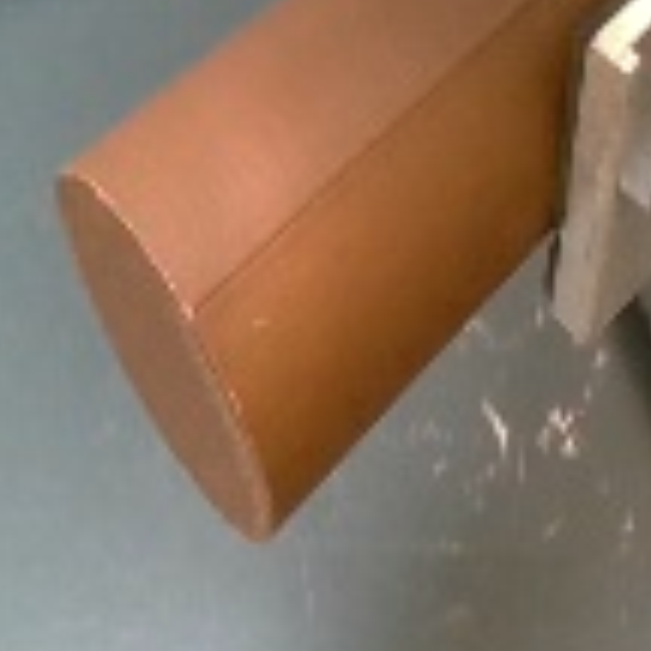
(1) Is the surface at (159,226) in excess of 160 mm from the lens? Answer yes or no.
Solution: no
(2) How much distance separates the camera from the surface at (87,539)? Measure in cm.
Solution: 22.4 cm
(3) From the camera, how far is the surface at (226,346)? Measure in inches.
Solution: 4.2 in
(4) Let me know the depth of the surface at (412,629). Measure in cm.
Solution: 20.3 cm
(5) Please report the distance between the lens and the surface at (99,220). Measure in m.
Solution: 0.115 m
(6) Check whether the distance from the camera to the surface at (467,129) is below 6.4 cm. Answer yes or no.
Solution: no
